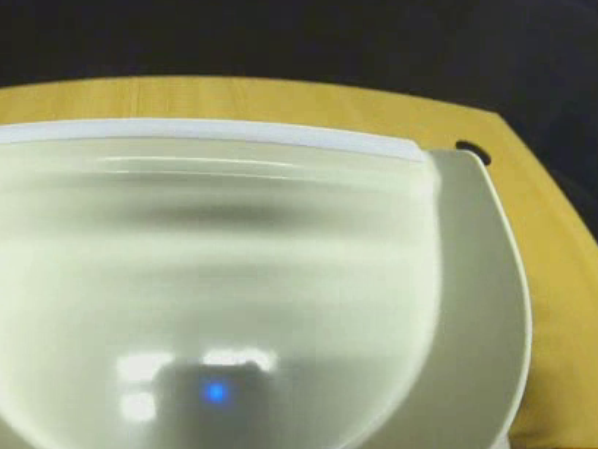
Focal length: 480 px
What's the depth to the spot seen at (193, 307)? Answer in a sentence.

From where the picture was taken, the spot seen at (193, 307) is about 14.6 centimetres away.

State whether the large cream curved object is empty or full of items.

It is empty.

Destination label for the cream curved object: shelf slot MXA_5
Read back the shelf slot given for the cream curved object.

The shelf slot given is MXA_5.

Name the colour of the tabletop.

The tabletop is a yellowish wood brown.

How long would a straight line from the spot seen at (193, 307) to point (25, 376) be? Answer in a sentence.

The vector from the spot seen at (193, 307) to point (25, 376) has a length of 6.1 centimetres.

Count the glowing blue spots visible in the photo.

One blue spot.

